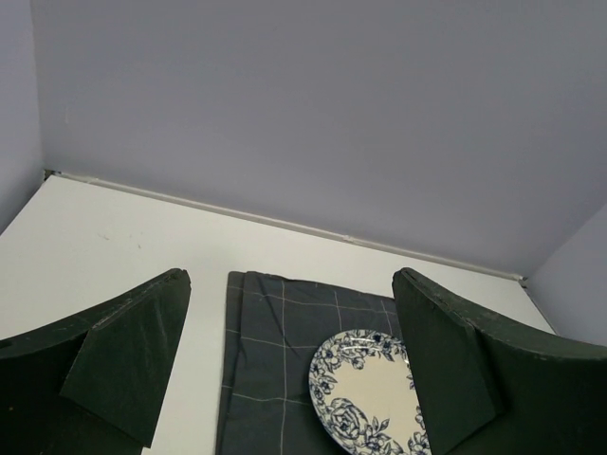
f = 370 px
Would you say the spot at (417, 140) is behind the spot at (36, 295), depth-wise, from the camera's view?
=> yes
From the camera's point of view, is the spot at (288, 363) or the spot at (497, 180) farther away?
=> the spot at (497, 180)
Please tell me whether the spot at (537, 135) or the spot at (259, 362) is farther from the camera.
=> the spot at (537, 135)
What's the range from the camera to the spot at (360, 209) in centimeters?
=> 81.0 centimeters
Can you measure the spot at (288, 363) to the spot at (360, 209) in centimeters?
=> 39.3 centimeters
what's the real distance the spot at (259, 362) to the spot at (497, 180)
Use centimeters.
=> 62.2 centimeters
